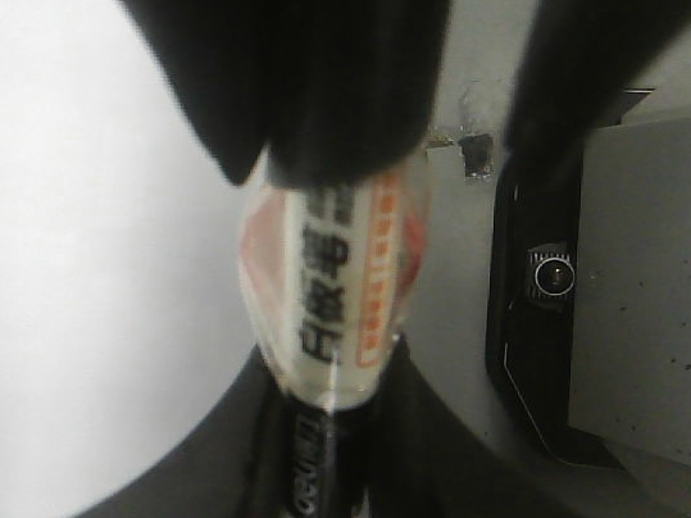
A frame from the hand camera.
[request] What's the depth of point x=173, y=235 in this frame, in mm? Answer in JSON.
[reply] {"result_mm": 322}
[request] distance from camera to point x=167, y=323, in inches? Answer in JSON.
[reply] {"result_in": 12.7}
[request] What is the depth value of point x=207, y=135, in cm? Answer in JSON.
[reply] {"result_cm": 7.0}
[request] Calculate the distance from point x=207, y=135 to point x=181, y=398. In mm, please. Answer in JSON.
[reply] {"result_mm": 284}
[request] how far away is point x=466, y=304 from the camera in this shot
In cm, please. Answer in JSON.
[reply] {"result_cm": 106.8}
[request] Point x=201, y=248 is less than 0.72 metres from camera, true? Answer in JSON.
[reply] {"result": true}
